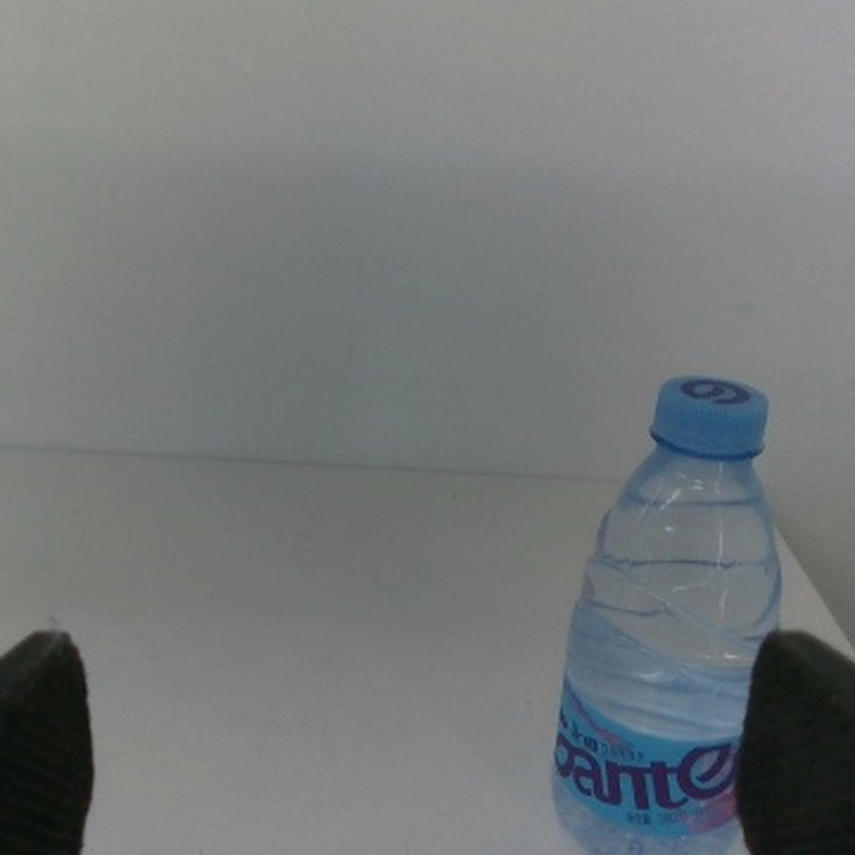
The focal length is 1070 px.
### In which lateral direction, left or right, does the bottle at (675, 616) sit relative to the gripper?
Right

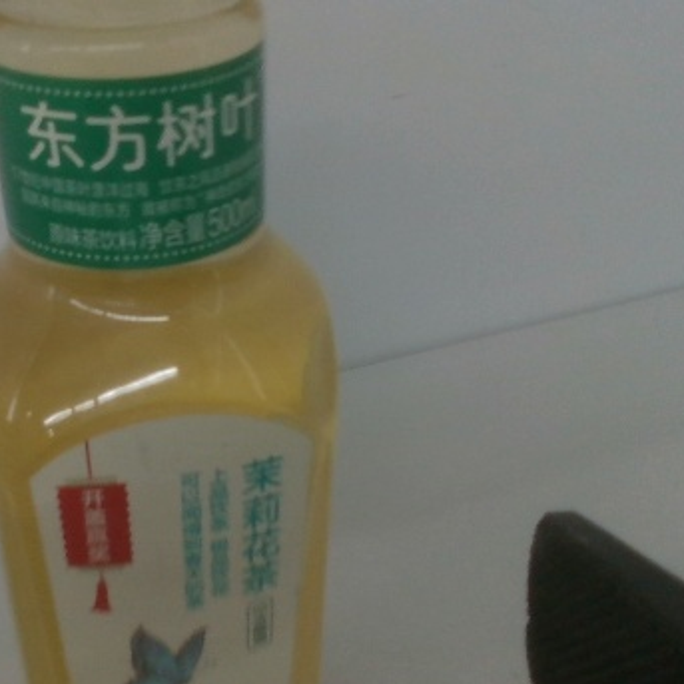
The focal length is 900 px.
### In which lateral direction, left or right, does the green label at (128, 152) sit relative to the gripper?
Left

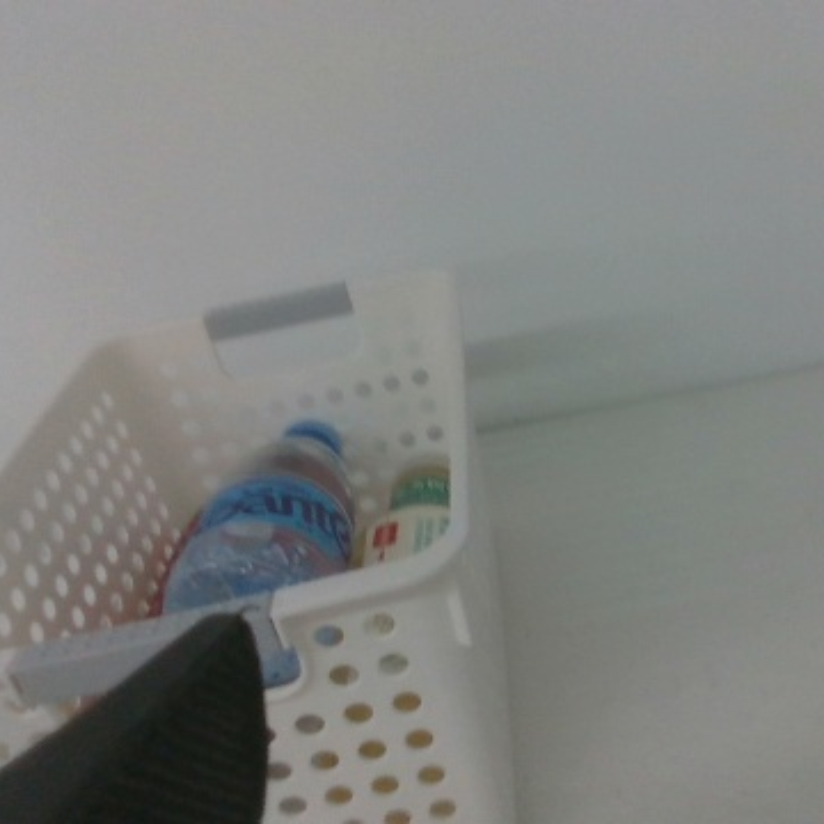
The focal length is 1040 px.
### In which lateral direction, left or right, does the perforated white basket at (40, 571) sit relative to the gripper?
Left

